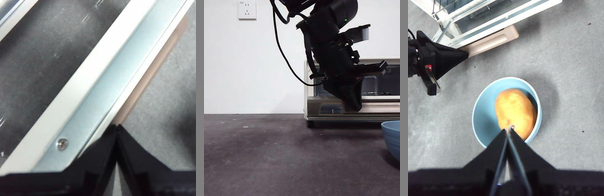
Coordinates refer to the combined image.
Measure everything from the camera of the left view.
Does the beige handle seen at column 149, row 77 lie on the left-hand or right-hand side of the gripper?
right
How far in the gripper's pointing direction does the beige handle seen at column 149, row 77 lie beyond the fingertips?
about 3.5 cm
